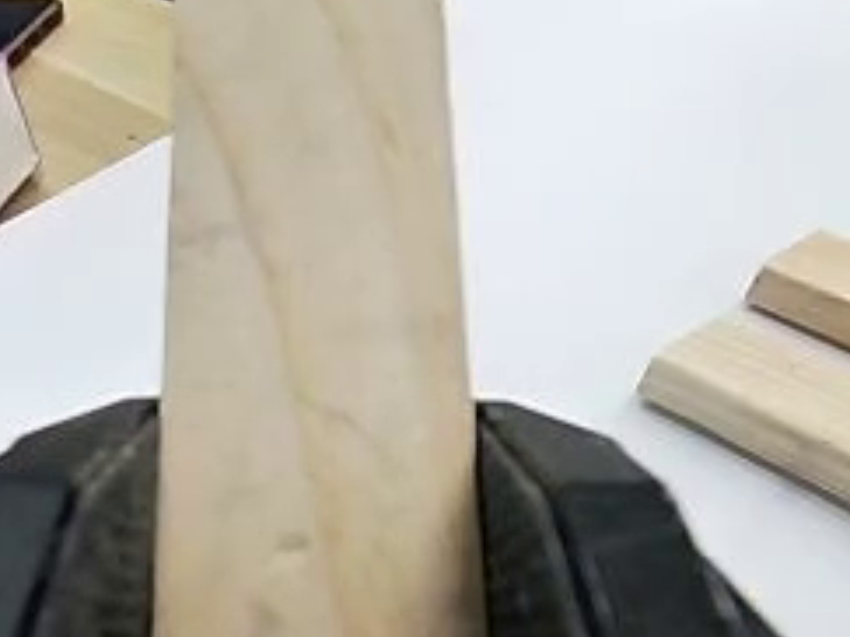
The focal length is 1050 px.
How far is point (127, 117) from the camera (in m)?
0.560
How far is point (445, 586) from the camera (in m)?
0.086
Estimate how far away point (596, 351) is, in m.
0.384
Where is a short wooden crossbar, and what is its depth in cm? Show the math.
Location: (313, 211)
Edges: (166, 283), (459, 283)
Size in the image = 459 - 166 = 293 px
Actual size ≈ 2.6 cm
Distance = focal length * actual size / size in the image = 1050 * 2.6 / 293 = 9.3 cm
